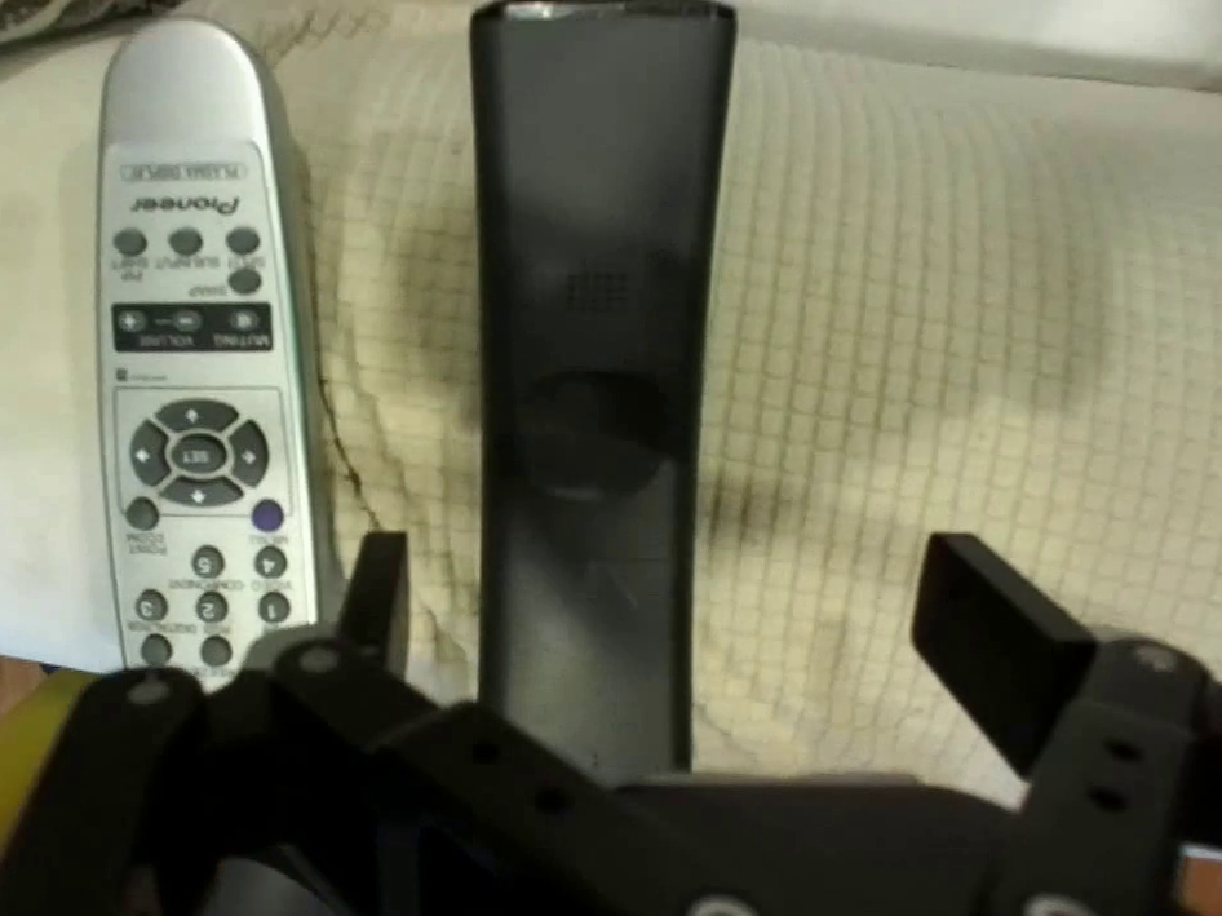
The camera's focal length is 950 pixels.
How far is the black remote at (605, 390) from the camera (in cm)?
19.6
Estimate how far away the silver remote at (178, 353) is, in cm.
20.9
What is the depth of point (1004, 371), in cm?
21.5
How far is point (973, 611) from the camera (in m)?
0.14
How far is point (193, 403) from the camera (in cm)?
20.6
